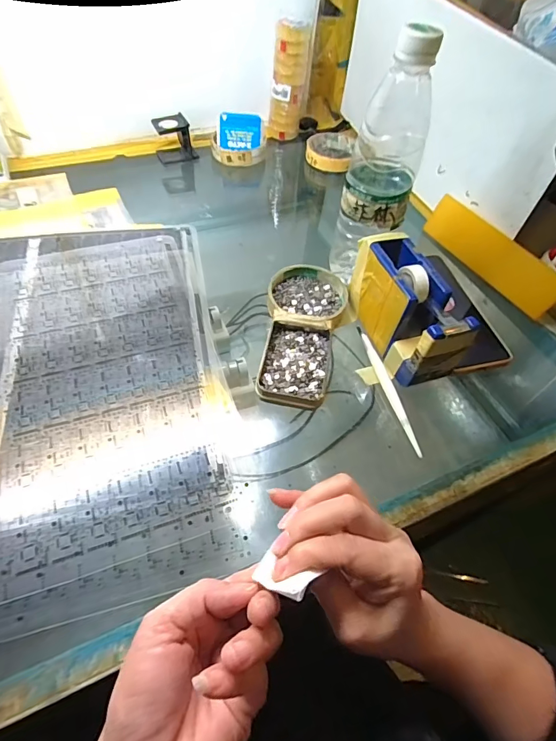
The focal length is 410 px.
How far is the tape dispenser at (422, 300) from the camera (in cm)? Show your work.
Edge pixels: (360, 241), (460, 362)
Actual span across the line of sight ≈ 14.7 cm
Span in the image = √((460 − 360)² + (362 − 241)²) = 157 px
Distance from the camera = focal length × actual span ÷ span in the image = 410 × 14.7 ÷ 157 = 38.4 cm
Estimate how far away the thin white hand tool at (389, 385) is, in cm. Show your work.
Edge pixels: (357, 328), (421, 451)
Actual span across the line of sight ≈ 13.0 cm
Span in the image = √((421 − 357)² + (451 − 328)²) = 139 px
Distance from the camera = focal length × actual span ÷ span in the image = 410 × 13.0 ÷ 139 = 38.3 cm
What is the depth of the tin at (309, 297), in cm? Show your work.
Edge pixels: (267, 297), (348, 297)
Actual span across the line of sight ≈ 8.5 cm
Span in the image = 348 − 267 = 81 px
Distance from the camera = focal length × actual span ÷ span in the image = 410 × 8.5 ÷ 81 = 43.0 cm
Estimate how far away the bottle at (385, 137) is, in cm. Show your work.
Edge pixels: (422, 23), (346, 283)
Actual span across the line of sight ≈ 25.6 cm
Span in the image = √((422 − 346)² + (283 − 23)²) = 271 px
Distance from the camera = focal length × actual span ÷ span in the image = 410 × 25.6 ÷ 271 = 38.7 cm
